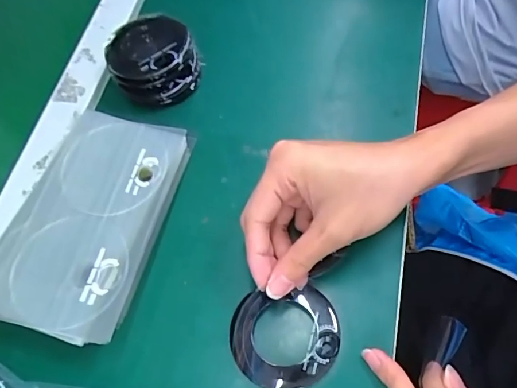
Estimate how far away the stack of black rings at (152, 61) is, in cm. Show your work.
Endpoints: (105, 61), (200, 61)
Actual span ~ 8.9 cm
Span in pixels = 200 - 105 = 95 px
Focal length ~ 420 px
Depth = focal length * actual span / span in pixels = 420 * 8.9 / 95 = 39.3 cm
